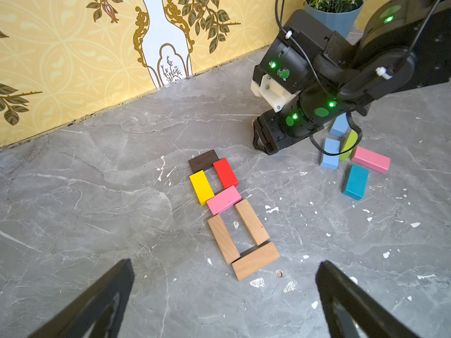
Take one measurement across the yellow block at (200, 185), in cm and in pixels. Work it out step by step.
Real size ≈ 5.7 cm
Edges: (195, 173), (207, 199)
Size in pixels = √((207 − 195)² + (199 − 173)²) = 29 px
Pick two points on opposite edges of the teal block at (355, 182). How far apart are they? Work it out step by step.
Real size ≈ 6.1 cm
Edges: (351, 197), (361, 167)
Size in pixels = √((361 − 351)² + (197 − 167)²) = 32 px
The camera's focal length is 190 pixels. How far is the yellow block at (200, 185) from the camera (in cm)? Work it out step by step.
Depth = focal length × real size / size in pixels = 190 × 5.7 / 29 = 37.3 cm
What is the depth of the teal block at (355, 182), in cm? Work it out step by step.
Depth = focal length × real size / size in pixels = 190 × 6.1 / 32 = 36.2 cm
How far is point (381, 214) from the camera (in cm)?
32.7
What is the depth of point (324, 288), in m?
0.088
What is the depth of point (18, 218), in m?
0.377
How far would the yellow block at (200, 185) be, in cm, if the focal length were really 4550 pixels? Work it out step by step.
Depth = focal length × real size / size in pixels = 4550 × 5.7 / 29 = 894.3 cm
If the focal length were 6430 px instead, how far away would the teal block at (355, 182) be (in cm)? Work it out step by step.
Depth = focal length × real size / size in pixels = 6430 × 6.1 / 32 = 1225.7 cm
